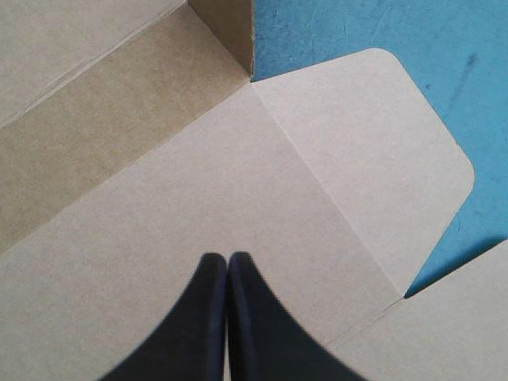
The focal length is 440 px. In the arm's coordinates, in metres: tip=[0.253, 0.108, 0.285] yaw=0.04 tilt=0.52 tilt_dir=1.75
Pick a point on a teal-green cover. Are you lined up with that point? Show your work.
Teal-green cover: pixel (364, 17)
Spot straight below the gripper: (240, 255)
Offset right in the image: about 0.092 m
Offset up in the image: about 0.180 m
Image right, in the arm's axes = (cos(yaw), sin(yaw)) = (cos(0.04), sin(0.04)) = (0.999, 0.040)
Image up, in the arm's axes = (-sin(yaw), cos(yaw)) = (-0.040, 0.999)
Move = offset right * image right + offset up * image up = 0.092 * (0.999, 0.040) + 0.180 * (-0.040, 0.999) = (0.085, 0.183) m
Target = tip + move = (0.253, 0.108) + (0.085, 0.183) = (0.338, 0.291) m
Distance to move = sqrt(0.085^2 + 0.183^2) = 0.202 m
Lined up (within 0.02 m)? 0.202 >= 0.02, so no
